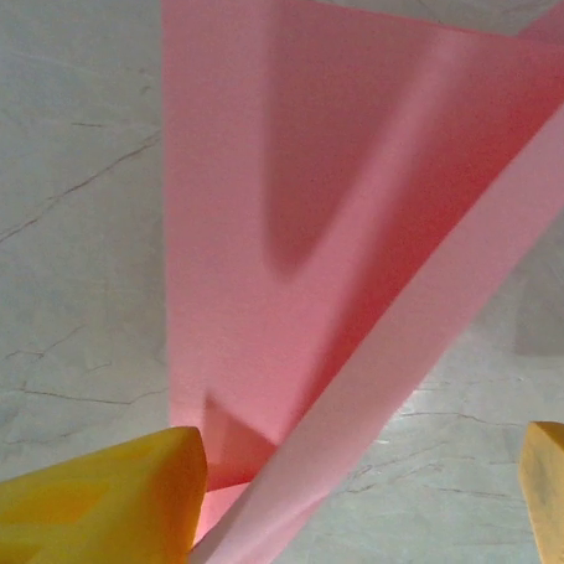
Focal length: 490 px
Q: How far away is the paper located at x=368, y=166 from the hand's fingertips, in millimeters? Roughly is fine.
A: Approximately 55 mm.
